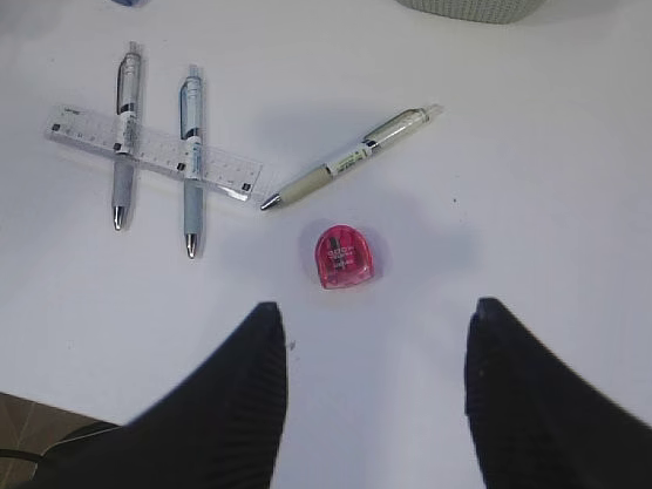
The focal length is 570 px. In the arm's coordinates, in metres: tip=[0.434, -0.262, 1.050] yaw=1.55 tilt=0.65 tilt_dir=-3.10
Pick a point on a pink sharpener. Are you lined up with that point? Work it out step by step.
Pink sharpener: pixel (345, 257)
Spot straight below the gripper: (383, 321)
Gap right in the image ≈ -0.024 m
Gap up in the image ≈ 0.042 m
Image right, in the arm's axes = (cos(yaw), sin(yaw)) = (cos(1.55), sin(1.55)) = (0.021, 1.000)
Image up, in the arm's axes = (-sin(yaw), cos(yaw)) = (-1.000, 0.021)
Move = gap right × image right + gap up × image up = -0.024 × (0.021, 1.000) + 0.042 × (-1.000, 0.021) = (-0.043, -0.023) m
Target = tip + move = (0.434, -0.262) + (-0.043, -0.023) = (0.391, -0.285) m
Length of the move = √((-0.043)² + (-0.023)²) = 0.049 m
Lined up (within 0.02 m)? 0.049 ≥ 0.02, so no
